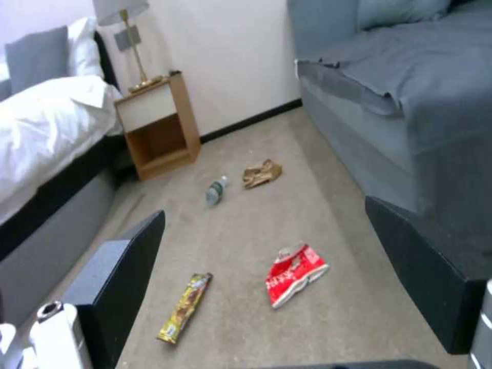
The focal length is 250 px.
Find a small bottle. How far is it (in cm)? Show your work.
Pixel: (214, 193)
Endpoints: (208, 205), (223, 175)
Size in the image = √((223 - 208)² + (205 - 175)²) = 34 px
Actual size ≈ 15.0 cm
Depth = focal length × actual size / size in the image = 250 × 15.0 / 34 = 110.3 cm
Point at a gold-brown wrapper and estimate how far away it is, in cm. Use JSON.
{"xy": [183, 310], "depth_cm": 67.2}
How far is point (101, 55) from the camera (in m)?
1.773
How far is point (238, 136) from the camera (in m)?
1.865
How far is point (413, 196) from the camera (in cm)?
47.3
